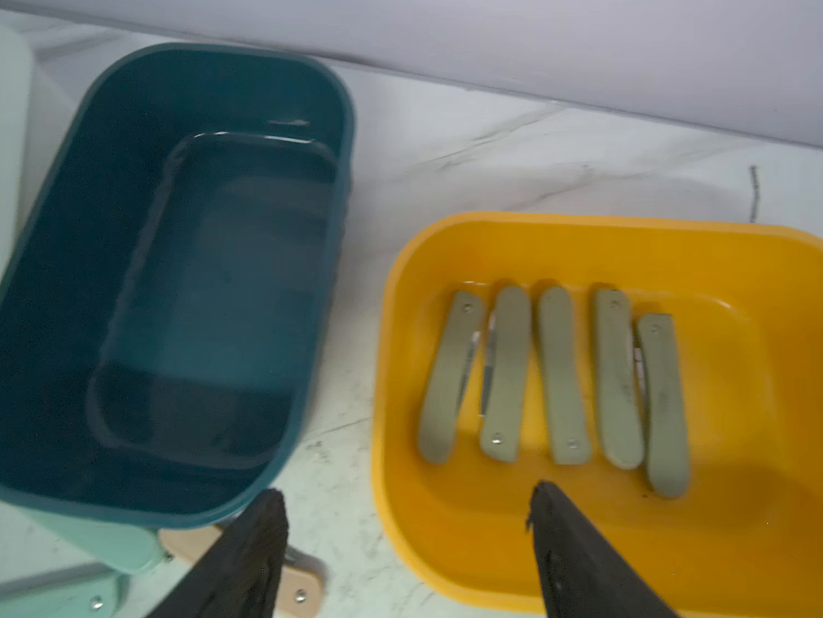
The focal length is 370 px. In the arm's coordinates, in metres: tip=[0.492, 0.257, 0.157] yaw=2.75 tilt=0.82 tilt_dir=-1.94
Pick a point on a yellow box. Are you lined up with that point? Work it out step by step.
Yellow box: pixel (799, 537)
Where the gripper would land if lowered vertically: (413, 473)
Offset right in the image ≈ 0.209 m
Offset up in the image ≈ -0.029 m
Image right, in the arm's axes = (cos(yaw), sin(yaw)) = (cos(2.75), sin(2.75)) = (-0.924, 0.382)
Image up, in the arm's axes = (-sin(yaw), cos(yaw)) = (-0.382, -0.924)
Move = offset right * image right + offset up * image up = 0.209 * (-0.924, 0.382) + (-0.029) * (-0.382, -0.924) = (-0.182, 0.107) m
Target = tip + move = (0.492, 0.257) + (-0.182, 0.107) = (0.310, 0.364) m
Length of the move = sqrt((-0.182)^2 + 0.107^2) = 0.211 m
Lined up (within 0.02 m)? 0.211 >= 0.02, so no
